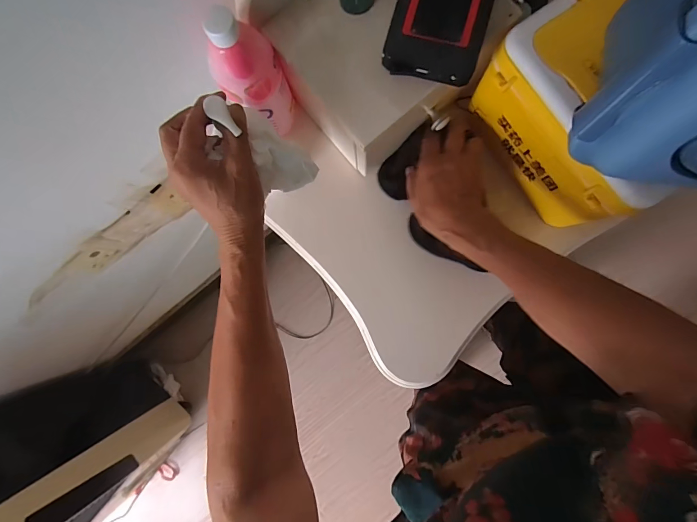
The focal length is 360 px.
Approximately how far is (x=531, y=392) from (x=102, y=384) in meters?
1.15

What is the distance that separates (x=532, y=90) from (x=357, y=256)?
0.888ft

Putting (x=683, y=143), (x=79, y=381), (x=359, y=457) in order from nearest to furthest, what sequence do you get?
(x=683, y=143)
(x=79, y=381)
(x=359, y=457)

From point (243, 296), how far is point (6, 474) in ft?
3.18

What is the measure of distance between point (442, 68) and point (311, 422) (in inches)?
43.62

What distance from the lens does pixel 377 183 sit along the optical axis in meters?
0.48

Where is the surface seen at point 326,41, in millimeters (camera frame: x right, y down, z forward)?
(-23, -227, 365)

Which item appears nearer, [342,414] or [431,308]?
[431,308]

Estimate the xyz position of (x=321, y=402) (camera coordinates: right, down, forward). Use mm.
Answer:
(-89, 469, 1186)

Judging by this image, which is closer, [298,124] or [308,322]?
[298,124]

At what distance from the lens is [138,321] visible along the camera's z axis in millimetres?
929

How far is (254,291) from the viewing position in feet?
1.05

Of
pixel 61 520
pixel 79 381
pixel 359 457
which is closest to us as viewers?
pixel 61 520

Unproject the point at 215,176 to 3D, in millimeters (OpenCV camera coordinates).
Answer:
(-112, -72, 299)

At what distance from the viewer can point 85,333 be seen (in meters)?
0.79

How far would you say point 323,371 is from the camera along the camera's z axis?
120.0 centimetres

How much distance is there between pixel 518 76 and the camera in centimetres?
34.1

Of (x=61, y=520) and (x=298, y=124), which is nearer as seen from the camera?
(x=298, y=124)

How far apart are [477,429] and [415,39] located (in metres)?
0.40

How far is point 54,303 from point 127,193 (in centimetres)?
27.6

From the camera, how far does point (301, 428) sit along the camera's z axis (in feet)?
3.78

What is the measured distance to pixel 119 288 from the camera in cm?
73.4

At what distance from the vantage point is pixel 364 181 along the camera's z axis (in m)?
0.48
